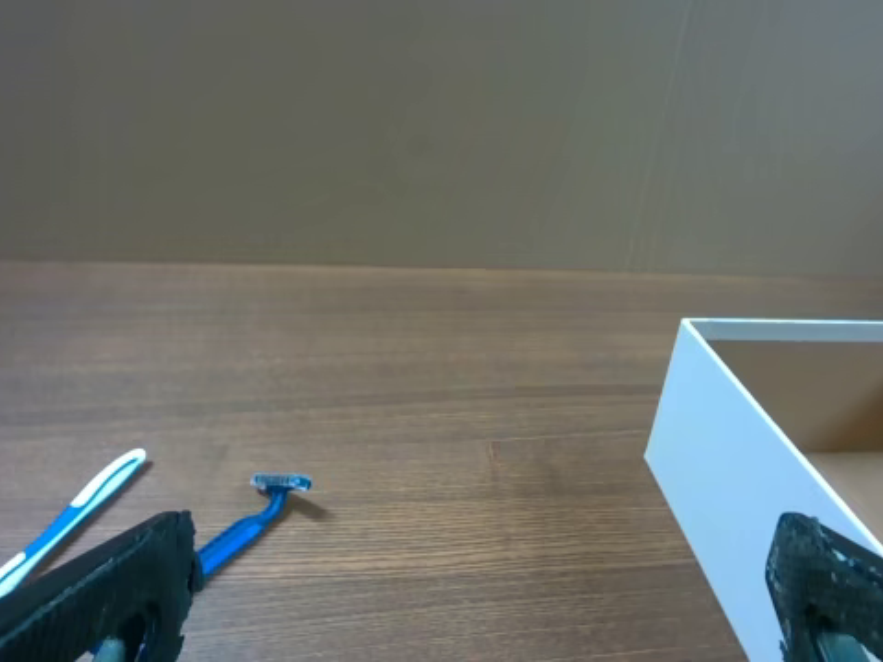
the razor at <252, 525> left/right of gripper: left
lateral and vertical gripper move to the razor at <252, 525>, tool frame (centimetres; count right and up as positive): (-12.1, -15.4)
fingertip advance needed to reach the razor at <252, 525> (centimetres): 16.3
